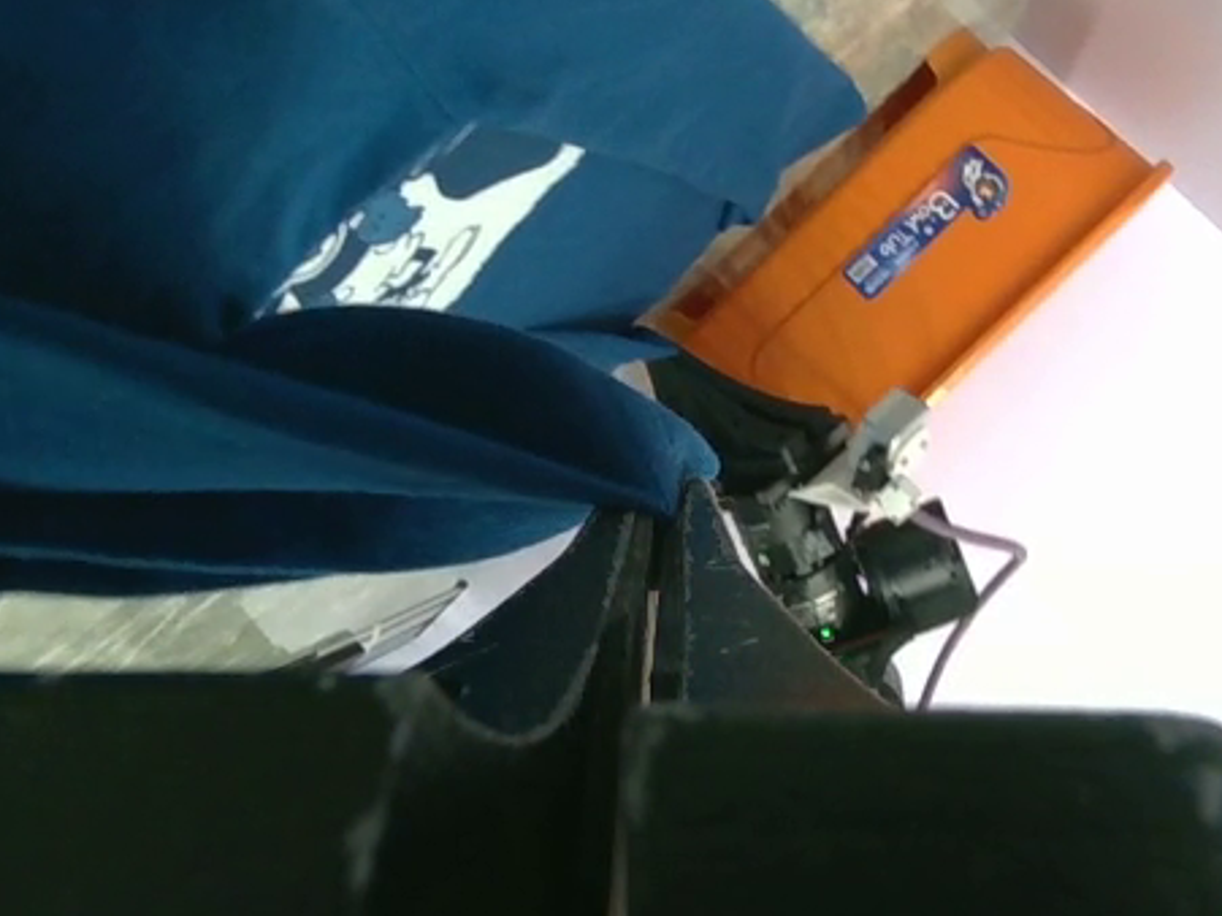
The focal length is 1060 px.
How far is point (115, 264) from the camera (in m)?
0.223
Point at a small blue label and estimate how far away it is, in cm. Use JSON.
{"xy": [938, 223], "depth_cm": 68.8}
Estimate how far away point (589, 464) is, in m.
0.146
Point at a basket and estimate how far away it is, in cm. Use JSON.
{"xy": [1041, 231], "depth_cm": 67.6}
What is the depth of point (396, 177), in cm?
27.2
